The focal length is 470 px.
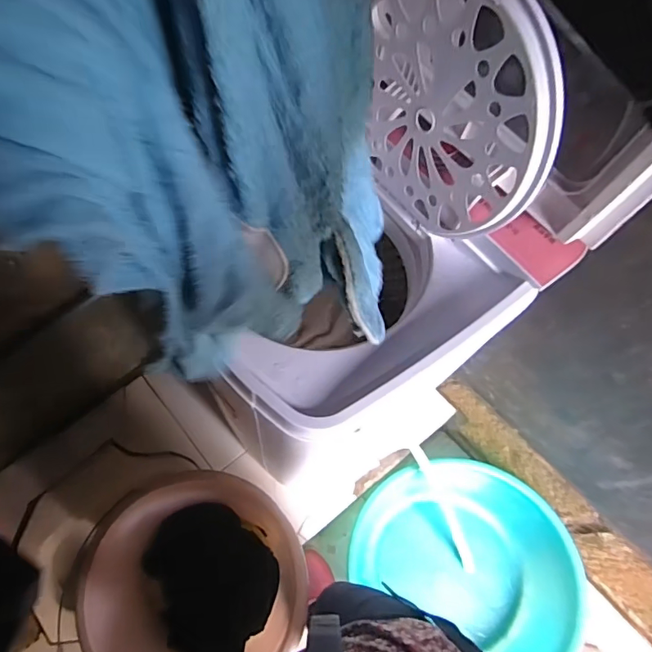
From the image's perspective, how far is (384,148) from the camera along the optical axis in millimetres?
619

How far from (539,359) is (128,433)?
924 millimetres

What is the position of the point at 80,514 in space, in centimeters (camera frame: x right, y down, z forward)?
(-60.2, 46.3, 105.7)

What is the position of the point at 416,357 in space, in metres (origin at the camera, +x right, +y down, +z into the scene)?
(0.092, 0.037, 0.524)

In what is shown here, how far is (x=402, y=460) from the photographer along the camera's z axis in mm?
1184

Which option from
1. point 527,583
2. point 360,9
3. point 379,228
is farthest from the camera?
point 527,583

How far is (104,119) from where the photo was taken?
14.0cm

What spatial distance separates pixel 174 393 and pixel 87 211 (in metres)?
1.078

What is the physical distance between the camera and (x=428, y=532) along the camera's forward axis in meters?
1.275

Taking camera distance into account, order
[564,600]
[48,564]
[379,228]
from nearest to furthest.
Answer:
[379,228]
[48,564]
[564,600]

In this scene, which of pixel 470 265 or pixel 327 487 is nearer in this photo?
pixel 470 265

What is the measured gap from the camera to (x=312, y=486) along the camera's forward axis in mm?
1104

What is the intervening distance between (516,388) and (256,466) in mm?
595

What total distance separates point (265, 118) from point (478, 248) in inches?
18.22

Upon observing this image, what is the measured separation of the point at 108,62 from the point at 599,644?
144.3 cm

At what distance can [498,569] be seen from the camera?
123.4 cm

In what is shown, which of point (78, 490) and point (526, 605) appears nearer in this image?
point (78, 490)

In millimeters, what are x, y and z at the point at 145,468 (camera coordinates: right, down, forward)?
(-457, 360, 1115)

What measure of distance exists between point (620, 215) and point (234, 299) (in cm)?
43.8

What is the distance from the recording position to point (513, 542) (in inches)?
48.98

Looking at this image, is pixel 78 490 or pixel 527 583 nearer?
pixel 78 490

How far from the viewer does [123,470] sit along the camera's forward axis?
1104mm

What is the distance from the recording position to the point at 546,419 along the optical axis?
1019 mm
